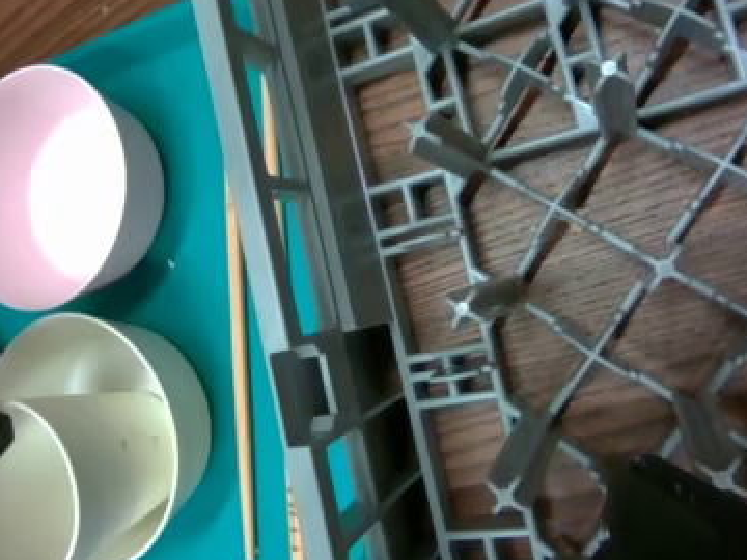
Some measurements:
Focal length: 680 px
In this picture, the bowl at [54, 164] is left of the gripper or right?
=> left
What lateral offset do the fingertips have to make up to be aligned with the grey dish rack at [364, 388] in centimetres?
=> 2.7 right
Is the gripper going to be short of the bowl at [54, 164] even after moving 20 cm in the direction it points? Return a boolean.
=> True
